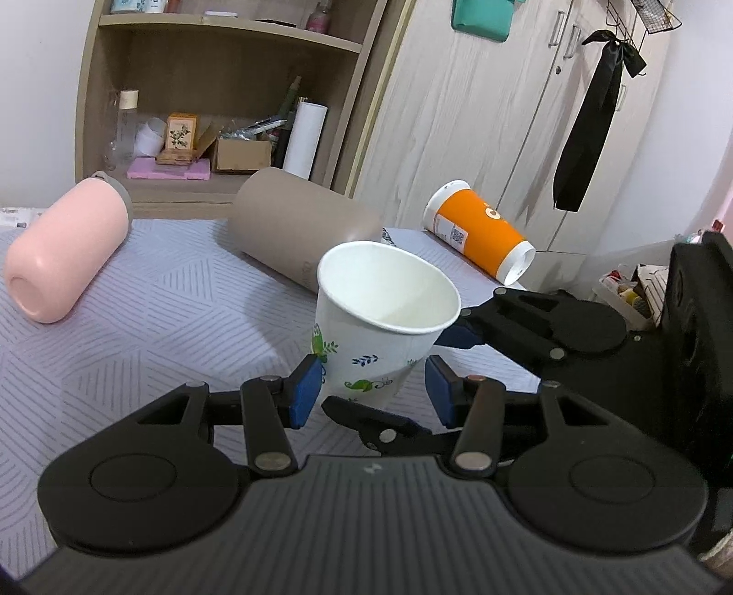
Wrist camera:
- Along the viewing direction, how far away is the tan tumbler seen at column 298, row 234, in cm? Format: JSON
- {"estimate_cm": 22.9}
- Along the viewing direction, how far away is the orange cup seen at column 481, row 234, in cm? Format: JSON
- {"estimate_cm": 38.1}
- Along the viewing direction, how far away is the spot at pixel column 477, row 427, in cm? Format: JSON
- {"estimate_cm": 7.2}
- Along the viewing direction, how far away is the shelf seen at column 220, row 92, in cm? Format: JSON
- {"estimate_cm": 63.9}
